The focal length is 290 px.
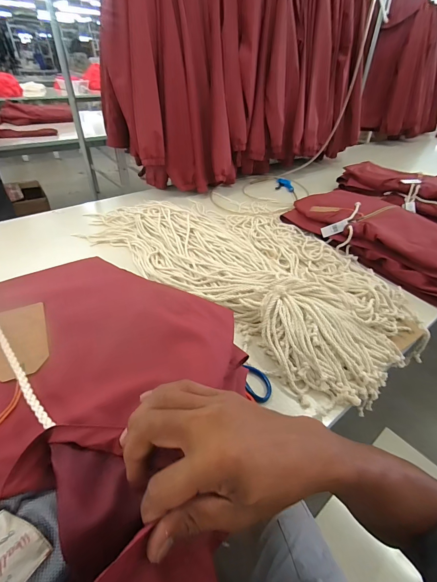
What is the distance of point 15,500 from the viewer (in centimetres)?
23.0

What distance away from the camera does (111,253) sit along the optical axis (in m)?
0.921

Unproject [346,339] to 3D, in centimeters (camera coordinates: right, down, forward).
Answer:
(26.1, 10.0, 59.3)

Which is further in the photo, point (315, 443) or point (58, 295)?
point (58, 295)

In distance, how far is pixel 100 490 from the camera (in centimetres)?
22.1

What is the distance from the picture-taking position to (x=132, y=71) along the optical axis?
1020mm

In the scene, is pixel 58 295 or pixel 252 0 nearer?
pixel 58 295

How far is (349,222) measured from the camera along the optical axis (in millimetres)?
927

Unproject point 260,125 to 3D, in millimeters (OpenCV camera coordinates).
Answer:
(180, -709, 1280)

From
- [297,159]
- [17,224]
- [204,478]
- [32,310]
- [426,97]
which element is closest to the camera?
[204,478]

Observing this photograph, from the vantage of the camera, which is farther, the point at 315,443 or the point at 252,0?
the point at 252,0

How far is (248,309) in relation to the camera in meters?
0.670

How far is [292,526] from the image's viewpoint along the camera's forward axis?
0.541 m

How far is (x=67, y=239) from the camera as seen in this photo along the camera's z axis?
38.58 inches

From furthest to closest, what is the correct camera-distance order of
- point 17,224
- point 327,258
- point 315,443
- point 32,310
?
point 17,224
point 327,258
point 32,310
point 315,443

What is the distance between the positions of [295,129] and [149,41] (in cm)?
71.6

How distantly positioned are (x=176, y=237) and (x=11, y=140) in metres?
1.912

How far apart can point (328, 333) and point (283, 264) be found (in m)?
0.319

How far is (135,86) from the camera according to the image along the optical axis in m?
1.038

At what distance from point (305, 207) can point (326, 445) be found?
3.239 feet

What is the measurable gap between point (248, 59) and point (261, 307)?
104.9 cm

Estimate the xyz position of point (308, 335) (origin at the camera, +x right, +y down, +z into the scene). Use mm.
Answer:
(177, 89, 574)

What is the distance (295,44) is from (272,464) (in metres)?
1.582
